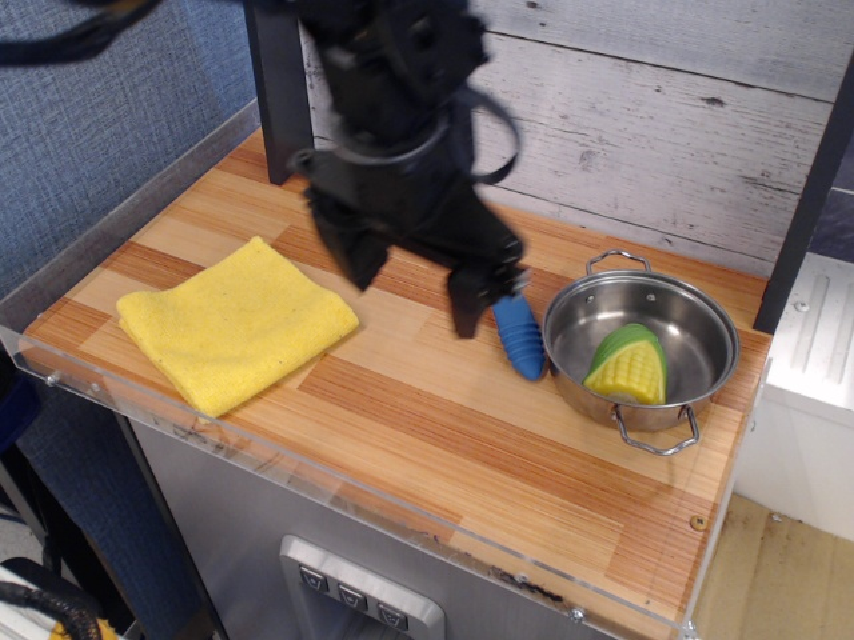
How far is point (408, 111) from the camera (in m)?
0.260
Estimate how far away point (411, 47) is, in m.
0.231
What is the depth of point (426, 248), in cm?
32.3
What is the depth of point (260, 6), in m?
0.176
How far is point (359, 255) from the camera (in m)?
0.357
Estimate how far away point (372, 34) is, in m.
0.245
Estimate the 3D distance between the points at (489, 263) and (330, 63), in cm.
9.6
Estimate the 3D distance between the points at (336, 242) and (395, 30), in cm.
13.0
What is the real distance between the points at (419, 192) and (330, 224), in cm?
5.7
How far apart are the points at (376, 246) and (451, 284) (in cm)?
6.6
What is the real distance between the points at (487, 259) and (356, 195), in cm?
5.5
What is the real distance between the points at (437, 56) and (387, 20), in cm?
2.9
